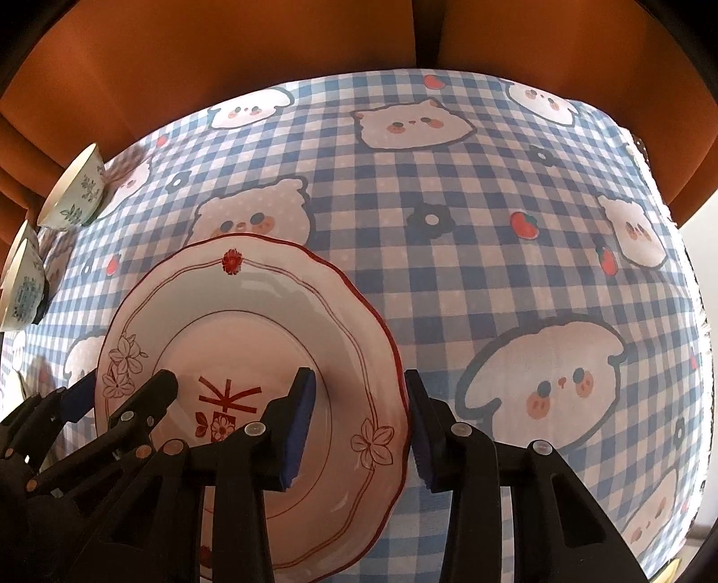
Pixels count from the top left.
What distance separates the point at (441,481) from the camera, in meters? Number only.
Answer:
0.06
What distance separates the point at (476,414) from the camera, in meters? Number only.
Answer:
0.12
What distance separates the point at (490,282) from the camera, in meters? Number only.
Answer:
0.14
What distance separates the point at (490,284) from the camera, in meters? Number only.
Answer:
0.14
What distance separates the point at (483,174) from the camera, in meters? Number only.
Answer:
0.17
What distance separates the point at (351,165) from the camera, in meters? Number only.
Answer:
0.18
